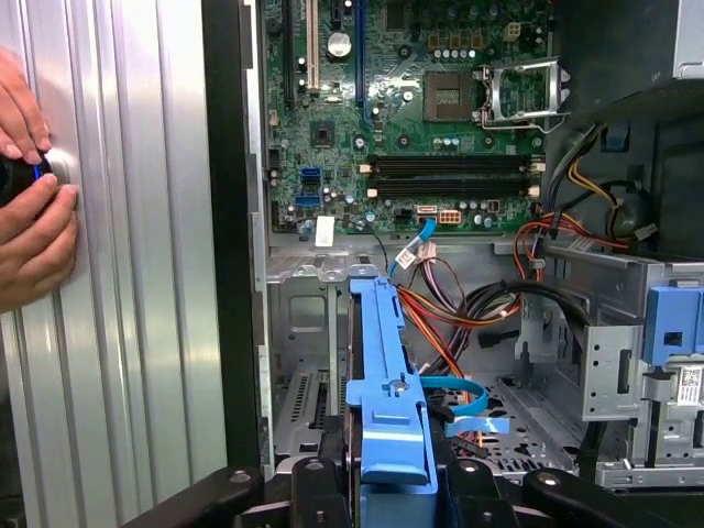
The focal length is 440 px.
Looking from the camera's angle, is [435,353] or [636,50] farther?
[435,353]

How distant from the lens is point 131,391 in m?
0.429

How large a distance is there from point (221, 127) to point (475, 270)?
0.270 metres

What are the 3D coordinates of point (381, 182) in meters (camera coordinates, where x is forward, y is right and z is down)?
(0.379, 0.025, -0.076)

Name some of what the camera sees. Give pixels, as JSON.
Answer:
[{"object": "blue rail", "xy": [384, 373]}]

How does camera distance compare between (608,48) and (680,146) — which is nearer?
(608,48)

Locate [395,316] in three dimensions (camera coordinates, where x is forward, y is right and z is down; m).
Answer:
(0.194, 0.019, 0.021)

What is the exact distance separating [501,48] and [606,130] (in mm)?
122

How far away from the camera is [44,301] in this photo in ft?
1.360

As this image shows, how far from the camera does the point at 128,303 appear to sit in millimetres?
418

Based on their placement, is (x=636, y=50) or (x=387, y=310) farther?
(x=636, y=50)

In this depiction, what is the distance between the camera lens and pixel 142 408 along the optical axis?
1.420 ft

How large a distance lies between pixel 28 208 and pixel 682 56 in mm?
478

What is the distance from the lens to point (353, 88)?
37.4 centimetres

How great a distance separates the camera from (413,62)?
372 millimetres

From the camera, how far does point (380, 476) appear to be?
10.6 centimetres

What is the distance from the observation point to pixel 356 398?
131 millimetres

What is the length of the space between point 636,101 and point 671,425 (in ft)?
0.703
